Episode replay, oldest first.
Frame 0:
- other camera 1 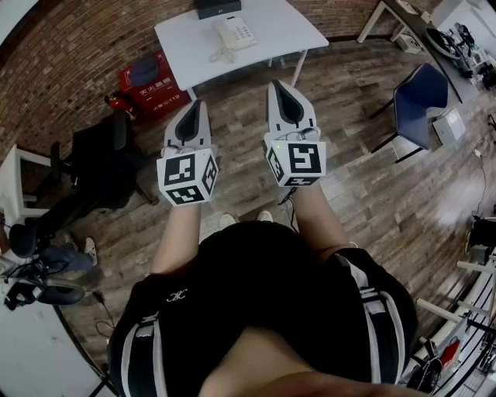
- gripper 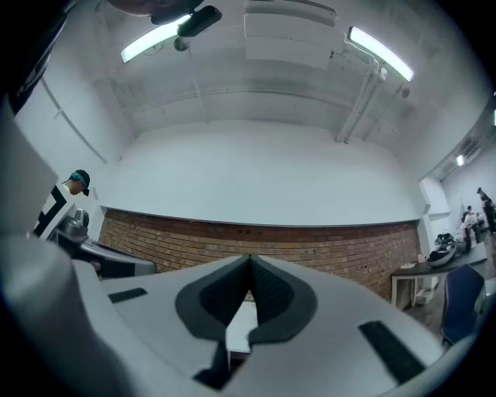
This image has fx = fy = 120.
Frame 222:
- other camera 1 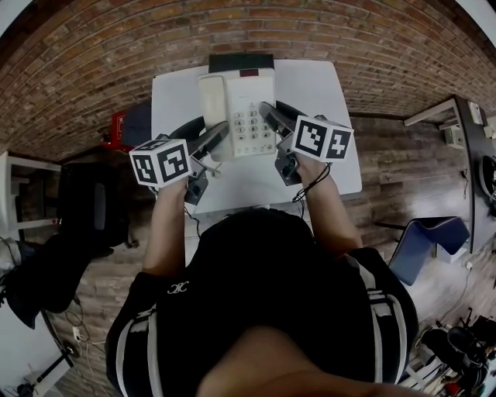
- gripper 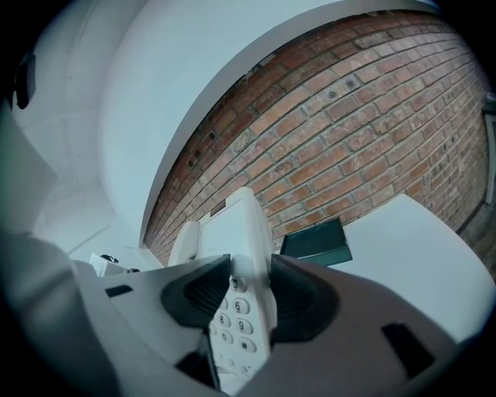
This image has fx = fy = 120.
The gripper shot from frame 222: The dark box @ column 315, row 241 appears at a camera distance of 37 cm.
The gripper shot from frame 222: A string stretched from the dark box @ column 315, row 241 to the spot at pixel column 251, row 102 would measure 55 cm.
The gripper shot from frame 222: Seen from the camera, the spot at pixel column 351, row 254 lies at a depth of 27 cm.
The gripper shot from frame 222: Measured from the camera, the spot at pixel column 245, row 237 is 10 cm away.
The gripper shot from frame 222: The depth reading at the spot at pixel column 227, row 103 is 39 cm.
